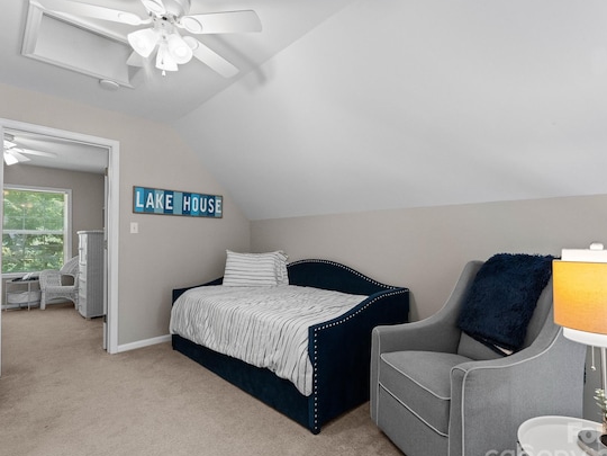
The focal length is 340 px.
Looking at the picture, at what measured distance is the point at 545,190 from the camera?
1.97 metres

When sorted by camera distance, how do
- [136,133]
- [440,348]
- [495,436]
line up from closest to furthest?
[495,436], [440,348], [136,133]

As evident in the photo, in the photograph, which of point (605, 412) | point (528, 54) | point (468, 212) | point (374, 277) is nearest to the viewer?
point (605, 412)

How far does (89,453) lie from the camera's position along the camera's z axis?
1.78 m

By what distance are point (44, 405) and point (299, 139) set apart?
2.62 meters

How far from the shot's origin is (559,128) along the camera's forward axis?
1664mm

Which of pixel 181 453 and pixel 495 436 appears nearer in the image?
pixel 495 436

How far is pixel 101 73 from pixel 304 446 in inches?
114

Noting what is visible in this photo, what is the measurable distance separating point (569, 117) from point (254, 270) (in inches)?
115

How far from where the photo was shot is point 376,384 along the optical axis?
5.96 ft

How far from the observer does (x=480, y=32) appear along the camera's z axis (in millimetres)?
1556

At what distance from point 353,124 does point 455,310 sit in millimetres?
1435

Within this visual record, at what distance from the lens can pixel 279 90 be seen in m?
2.60

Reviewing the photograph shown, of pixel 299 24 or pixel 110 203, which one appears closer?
pixel 299 24

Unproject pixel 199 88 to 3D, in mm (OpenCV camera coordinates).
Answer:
(-858, -1161, 2908)

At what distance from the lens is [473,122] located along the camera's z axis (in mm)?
1914

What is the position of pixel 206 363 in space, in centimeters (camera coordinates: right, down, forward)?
(-82, 115, 290)

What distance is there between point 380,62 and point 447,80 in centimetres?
39

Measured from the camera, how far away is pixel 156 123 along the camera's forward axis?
373 cm

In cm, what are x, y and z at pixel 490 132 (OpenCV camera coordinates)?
(108, -55, 190)

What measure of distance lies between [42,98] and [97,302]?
2832 millimetres

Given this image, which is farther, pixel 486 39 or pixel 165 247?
pixel 165 247

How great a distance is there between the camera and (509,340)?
1599 mm
